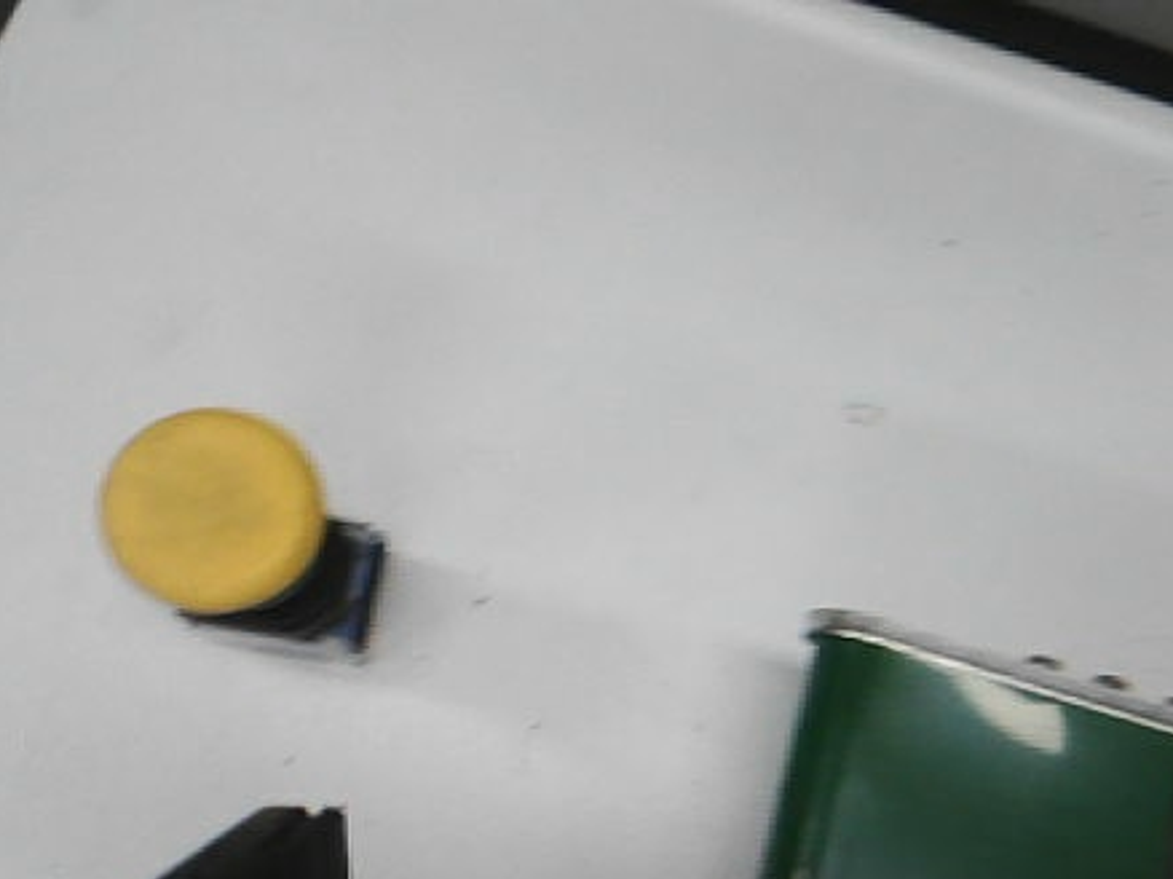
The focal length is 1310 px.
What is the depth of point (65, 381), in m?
0.31
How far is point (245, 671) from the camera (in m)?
0.30
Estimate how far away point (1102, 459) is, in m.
0.34
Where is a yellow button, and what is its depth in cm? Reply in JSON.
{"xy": [210, 497], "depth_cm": 23.6}
